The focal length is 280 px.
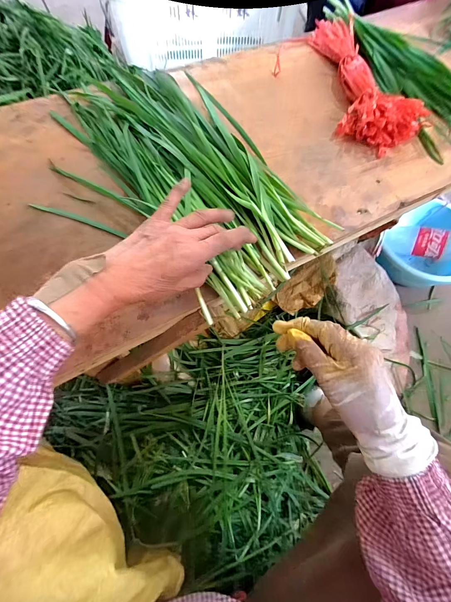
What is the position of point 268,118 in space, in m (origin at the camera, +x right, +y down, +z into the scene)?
(0.071, -0.302, 0.456)

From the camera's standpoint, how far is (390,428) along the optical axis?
0.717 feet

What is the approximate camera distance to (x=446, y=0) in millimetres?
568

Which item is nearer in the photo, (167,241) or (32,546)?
(167,241)

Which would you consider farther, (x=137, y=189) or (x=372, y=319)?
(x=372, y=319)

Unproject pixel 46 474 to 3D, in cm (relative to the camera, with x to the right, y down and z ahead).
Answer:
(-20.6, 20.0, 31.7)

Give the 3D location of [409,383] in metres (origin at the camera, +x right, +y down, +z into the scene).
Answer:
(0.486, 0.217, 0.728)

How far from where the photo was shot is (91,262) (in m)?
0.220

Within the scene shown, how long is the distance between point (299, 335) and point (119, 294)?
16.5 cm

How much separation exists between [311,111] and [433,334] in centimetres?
68.5

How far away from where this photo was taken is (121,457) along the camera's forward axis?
0.520 meters

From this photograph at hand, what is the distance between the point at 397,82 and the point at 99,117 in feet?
1.628

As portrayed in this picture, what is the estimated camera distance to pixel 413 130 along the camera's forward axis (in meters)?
0.419

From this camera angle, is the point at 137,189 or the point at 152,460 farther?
the point at 152,460

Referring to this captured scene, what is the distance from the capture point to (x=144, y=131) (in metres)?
0.383

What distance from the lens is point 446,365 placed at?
747 millimetres

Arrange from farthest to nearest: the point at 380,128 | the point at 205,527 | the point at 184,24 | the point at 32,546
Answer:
the point at 184,24
the point at 205,527
the point at 380,128
the point at 32,546

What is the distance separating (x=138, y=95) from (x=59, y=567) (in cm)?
59.8

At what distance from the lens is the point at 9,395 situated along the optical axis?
17.7 cm

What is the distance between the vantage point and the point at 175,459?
1.713 ft

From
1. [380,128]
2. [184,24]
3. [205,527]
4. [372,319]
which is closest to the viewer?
[380,128]

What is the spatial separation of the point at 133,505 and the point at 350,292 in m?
0.670

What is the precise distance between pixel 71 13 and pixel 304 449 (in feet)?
7.354
